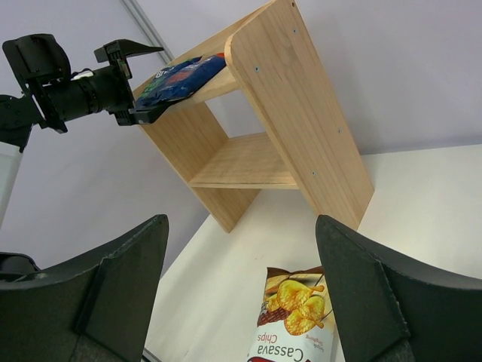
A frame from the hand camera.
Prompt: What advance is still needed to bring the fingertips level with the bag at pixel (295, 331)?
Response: Along where the gripper points, the separation between its tips and the bag at pixel (295, 331) is 4.2 cm.

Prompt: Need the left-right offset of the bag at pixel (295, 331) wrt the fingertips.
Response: The left/right displacement of the bag at pixel (295, 331) relative to the tool tip is 8.5 cm right.

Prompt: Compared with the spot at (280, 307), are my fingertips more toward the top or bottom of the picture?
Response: The fingertips are closer to the top edge than the spot at (280, 307).

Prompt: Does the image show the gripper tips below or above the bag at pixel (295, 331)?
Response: The gripper tips appear above the bag at pixel (295, 331) in the image.

